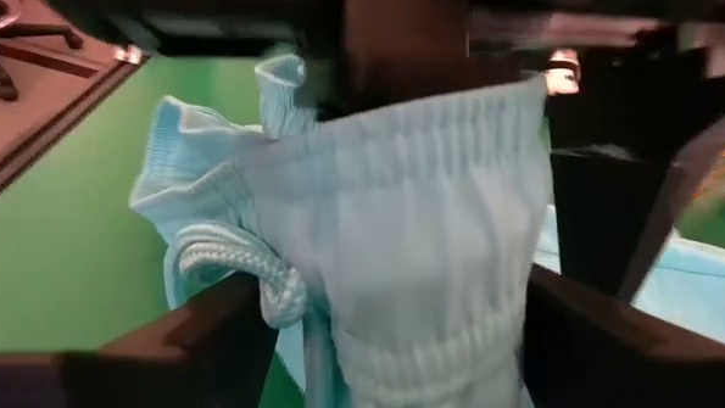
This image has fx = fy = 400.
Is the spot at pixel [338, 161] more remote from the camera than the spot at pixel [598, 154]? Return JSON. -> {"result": false}
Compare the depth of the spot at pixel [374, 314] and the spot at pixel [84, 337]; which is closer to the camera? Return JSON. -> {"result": "spot at pixel [374, 314]"}
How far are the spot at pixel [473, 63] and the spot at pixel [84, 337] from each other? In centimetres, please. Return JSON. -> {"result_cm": 21.5}
